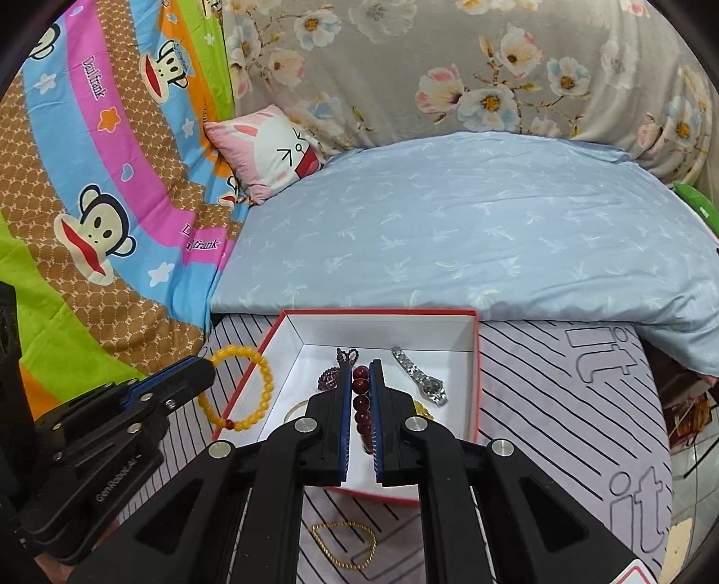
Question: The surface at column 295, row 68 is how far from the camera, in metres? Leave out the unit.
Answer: 0.724

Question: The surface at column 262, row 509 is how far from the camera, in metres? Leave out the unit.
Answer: 0.043

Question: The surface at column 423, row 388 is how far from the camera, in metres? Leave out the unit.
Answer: 0.273

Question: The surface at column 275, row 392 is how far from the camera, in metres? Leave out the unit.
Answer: 0.314

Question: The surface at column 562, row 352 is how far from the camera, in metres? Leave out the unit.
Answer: 0.254

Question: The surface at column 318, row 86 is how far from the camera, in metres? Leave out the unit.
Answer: 0.775

